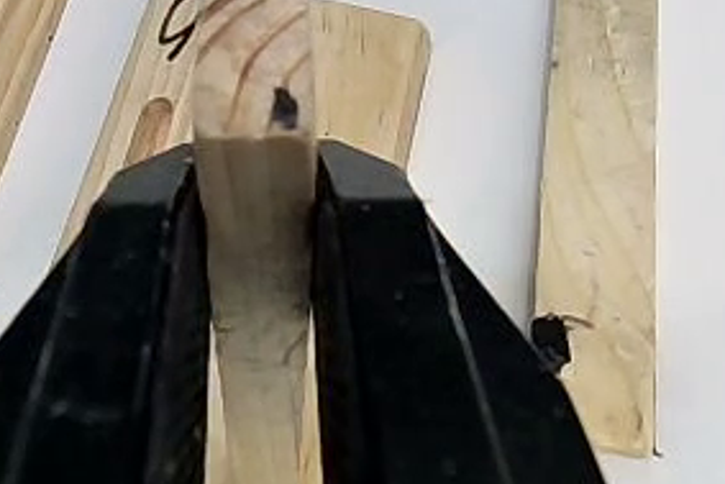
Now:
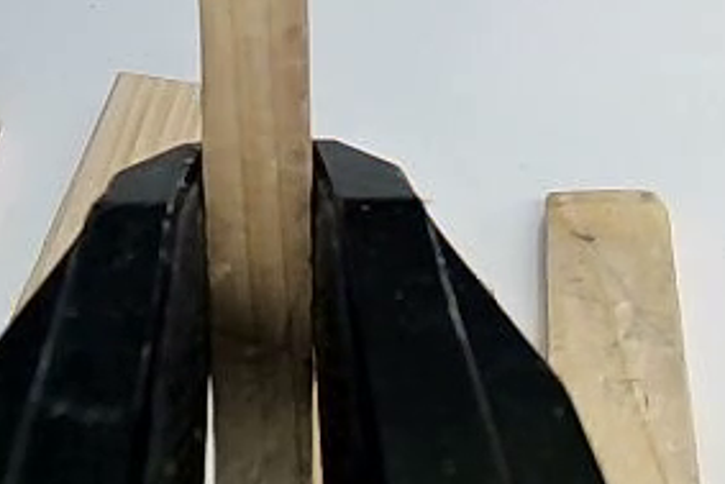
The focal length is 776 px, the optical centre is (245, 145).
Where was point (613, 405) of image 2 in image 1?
[596, 79]
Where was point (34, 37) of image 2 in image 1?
out of view
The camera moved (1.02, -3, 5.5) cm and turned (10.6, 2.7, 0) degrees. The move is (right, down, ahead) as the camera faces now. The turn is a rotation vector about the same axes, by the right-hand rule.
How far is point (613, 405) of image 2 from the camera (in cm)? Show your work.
Match in image 1: (596, 79)
Lens distortion: small
Corrected for the turn = (596, 79) rotated by (-10.6, -2.7, 0) degrees = (553, 223)
Parallax in y = 223 - 405 = -182 px
Pixels from centre = 223 - 145 = 78 px
Depth = (focal length · move down - pixels from centre · move ahead) / parallax = (776 · (-3) - 78 · 5.5) / (-182) = (-2328 - 429) / (-182) = -2757 / (-182) = 15.1 cm
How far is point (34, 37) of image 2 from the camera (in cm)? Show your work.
Match in image 1: out of view, so can't triangulate
Estimated depth ≈ 28.6 cm
